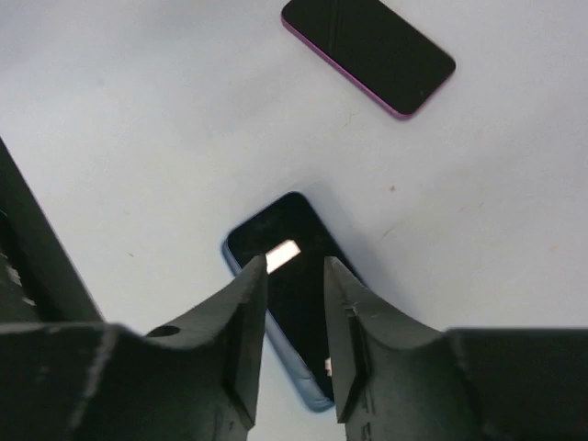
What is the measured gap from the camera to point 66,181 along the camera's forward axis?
0.976ft

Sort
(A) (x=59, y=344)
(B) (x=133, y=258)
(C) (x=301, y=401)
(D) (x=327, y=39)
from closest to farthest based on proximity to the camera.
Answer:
(A) (x=59, y=344), (C) (x=301, y=401), (B) (x=133, y=258), (D) (x=327, y=39)

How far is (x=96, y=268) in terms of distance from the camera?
28.5cm

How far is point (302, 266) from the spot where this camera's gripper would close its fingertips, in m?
0.121

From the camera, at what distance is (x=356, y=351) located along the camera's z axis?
2.54 inches

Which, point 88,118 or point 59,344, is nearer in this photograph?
point 59,344

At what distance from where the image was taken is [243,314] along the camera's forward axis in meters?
0.087

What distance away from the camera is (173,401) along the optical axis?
4.6 centimetres

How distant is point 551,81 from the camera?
29.8 centimetres

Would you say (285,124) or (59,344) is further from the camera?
(285,124)

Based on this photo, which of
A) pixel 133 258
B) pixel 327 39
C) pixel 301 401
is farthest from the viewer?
pixel 327 39

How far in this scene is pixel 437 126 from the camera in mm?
295

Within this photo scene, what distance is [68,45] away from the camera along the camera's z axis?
0.317 m

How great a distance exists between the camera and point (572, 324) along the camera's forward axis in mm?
267

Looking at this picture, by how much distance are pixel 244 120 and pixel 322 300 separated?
0.160 metres

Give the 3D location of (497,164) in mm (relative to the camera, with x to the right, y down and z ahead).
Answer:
(161, -47, 288)

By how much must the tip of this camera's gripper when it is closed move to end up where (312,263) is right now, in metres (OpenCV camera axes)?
(0.012, 0.013, 0.120)

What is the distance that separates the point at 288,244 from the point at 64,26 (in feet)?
0.936

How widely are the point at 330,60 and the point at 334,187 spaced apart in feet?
0.363

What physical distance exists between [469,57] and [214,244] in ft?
0.875

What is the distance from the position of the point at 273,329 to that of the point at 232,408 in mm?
198

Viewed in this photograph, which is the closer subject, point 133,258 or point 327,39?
point 133,258

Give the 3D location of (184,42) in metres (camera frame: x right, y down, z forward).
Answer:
(-0.101, -0.159, 0.314)

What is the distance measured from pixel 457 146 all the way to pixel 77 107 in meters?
0.323

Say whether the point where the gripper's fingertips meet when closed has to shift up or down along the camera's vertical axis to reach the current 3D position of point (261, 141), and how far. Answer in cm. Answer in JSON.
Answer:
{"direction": "up", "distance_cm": 8.4}

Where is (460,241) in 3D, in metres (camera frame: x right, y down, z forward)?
(0.127, 0.014, 0.279)

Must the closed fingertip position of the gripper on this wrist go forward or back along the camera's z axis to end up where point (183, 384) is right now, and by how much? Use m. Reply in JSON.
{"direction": "back", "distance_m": 0.100}
